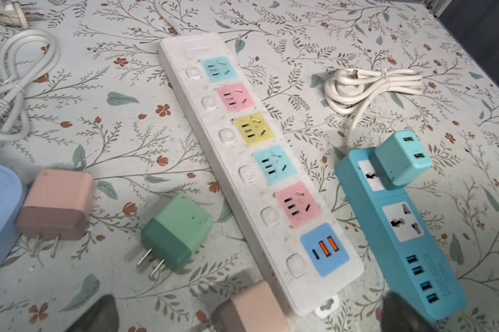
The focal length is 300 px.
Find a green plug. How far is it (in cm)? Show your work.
Location: (176, 232)
Opposite edges: (149, 221), (192, 253)
Apparent size = sqrt((192 - 149)^2 + (253 - 221)^2) = 54 px
Physical size: about 4.1 cm
Distance = focal length * physical size / apparent size = 300 * 4.1 / 54 = 22.8 cm
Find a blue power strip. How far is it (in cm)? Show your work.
Location: (409, 256)
Opposite edges: (371, 249), (423, 221)
Apparent size = sqrt((423 - 371)^2 + (249 - 221)^2) = 59 px
Physical size: about 5.7 cm
Distance = focal length * physical size / apparent size = 300 * 5.7 / 59 = 29.0 cm
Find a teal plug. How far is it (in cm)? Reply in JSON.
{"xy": [403, 160], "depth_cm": 28.2}
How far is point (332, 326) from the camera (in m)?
0.251
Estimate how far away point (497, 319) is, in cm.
29.3
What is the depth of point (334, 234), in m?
0.264
